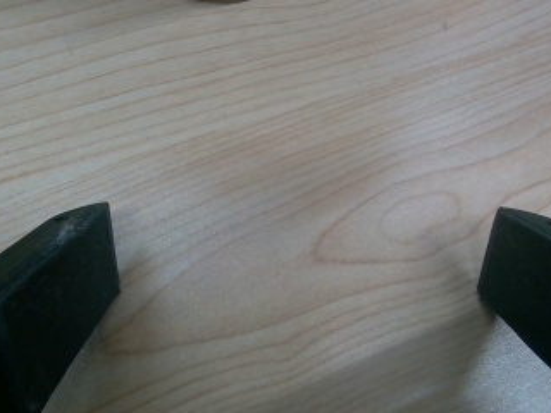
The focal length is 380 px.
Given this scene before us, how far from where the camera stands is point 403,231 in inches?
4.11

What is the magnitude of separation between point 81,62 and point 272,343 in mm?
112

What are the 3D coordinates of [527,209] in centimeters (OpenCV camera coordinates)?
(7.2, 0.1, 10.9)

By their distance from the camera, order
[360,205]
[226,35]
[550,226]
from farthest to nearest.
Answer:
1. [226,35]
2. [360,205]
3. [550,226]

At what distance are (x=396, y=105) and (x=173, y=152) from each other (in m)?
0.073

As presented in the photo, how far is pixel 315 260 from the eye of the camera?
10.0 cm

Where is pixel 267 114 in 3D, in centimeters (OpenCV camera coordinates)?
(-0.3, -3.0, 12.0)

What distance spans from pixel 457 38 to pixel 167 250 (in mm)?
126

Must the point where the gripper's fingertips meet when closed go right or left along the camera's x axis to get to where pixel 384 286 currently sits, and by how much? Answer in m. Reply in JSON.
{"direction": "right", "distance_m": 0.022}

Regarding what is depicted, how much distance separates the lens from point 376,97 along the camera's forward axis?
0.125 m

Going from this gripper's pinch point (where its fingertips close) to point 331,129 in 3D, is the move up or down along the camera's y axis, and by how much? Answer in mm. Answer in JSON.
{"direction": "up", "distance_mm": 32}

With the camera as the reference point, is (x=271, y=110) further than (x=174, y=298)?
Yes

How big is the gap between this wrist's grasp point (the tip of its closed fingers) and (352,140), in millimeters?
33

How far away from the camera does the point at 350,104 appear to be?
0.403 feet

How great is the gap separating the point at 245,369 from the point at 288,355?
0.035 ft

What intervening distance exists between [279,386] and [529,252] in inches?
2.37

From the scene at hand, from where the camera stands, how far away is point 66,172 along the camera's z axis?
10.9 centimetres

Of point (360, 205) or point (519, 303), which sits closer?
point (519, 303)

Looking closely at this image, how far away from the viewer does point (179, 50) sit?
0.130 metres

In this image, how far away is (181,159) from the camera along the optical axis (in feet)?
0.367

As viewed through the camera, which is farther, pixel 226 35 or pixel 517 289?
pixel 226 35

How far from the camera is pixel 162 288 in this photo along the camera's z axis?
95 millimetres

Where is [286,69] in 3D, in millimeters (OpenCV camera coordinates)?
(4, -47, 128)

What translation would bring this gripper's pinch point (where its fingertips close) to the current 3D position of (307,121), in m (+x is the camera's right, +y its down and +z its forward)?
(0.004, -0.035, 0.006)

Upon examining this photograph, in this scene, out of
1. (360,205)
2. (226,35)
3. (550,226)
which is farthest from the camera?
(226,35)

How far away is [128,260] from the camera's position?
9.8 cm
